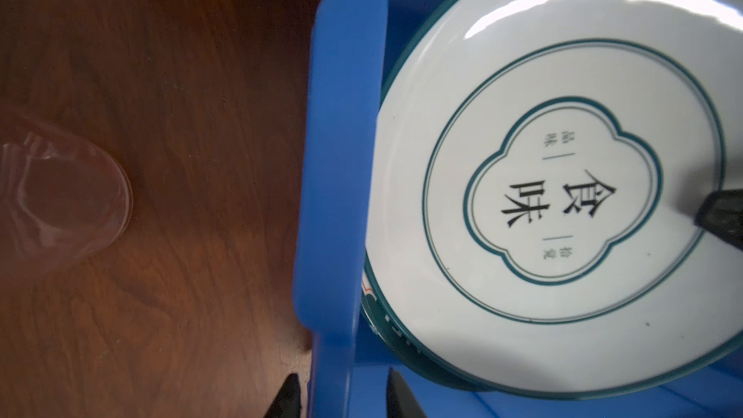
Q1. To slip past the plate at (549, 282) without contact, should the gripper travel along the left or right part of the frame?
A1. Left

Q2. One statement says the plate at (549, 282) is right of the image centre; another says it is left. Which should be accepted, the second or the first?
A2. The first

